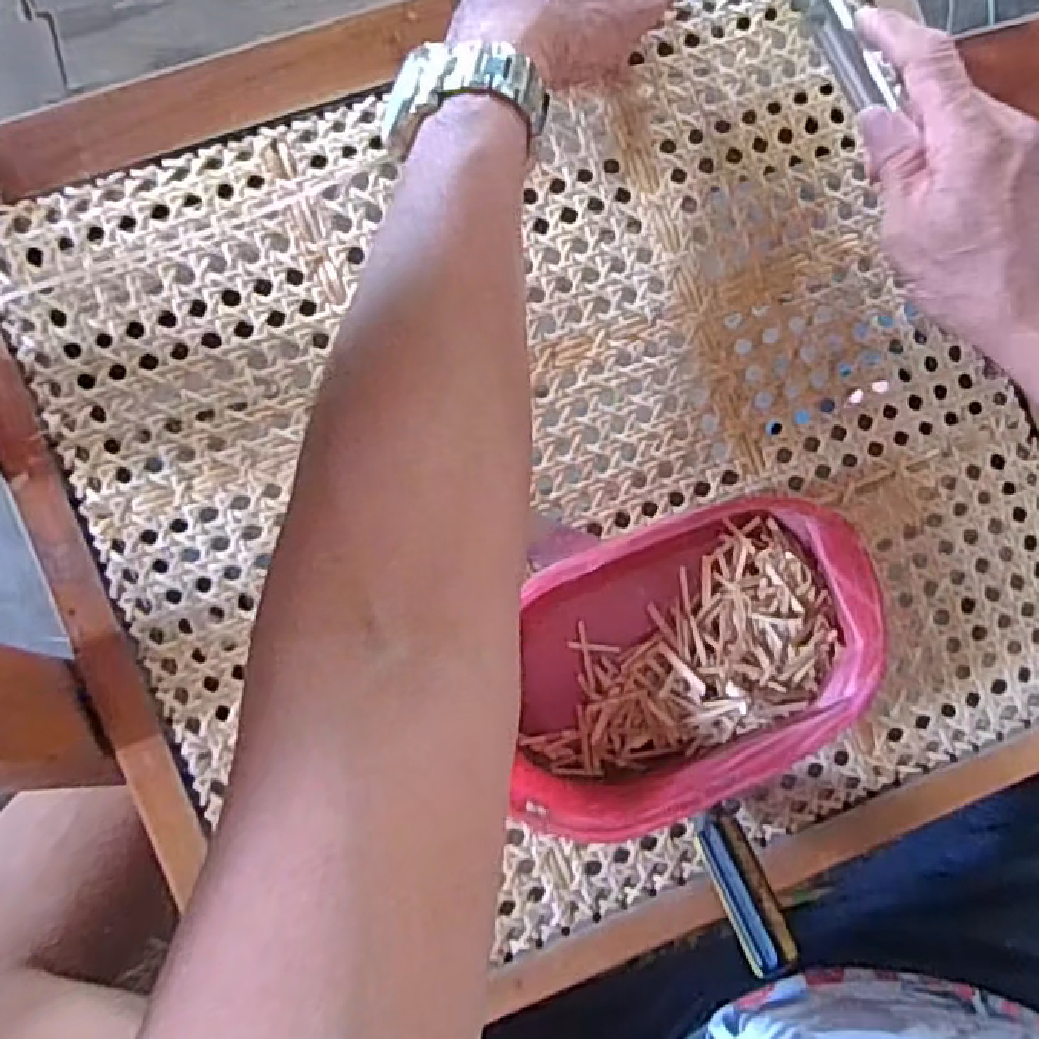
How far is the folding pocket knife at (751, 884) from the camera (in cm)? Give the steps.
Edges: (710, 810), (782, 976)
Real size parallel to the image plane ~ 8.3 cm
Apparent size = sqrt((782 - 710)**2 + (976 - 810)**2) = 181 px
Focal length ~ 910 px
Distance from the camera = focal length * real size / apparent size = 910 * 8.3 / 181 = 41.7 cm
